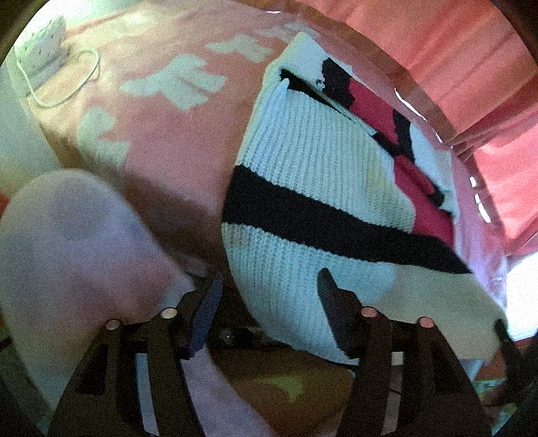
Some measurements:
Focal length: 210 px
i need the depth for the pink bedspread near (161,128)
About 169 mm
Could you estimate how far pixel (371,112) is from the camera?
About 242 mm
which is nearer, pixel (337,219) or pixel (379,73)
Pixel (337,219)
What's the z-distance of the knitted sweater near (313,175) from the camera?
About 186 mm
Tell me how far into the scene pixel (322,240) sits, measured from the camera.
About 172 mm
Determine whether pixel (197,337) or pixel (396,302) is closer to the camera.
Pixel (197,337)
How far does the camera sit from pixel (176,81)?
About 197 mm
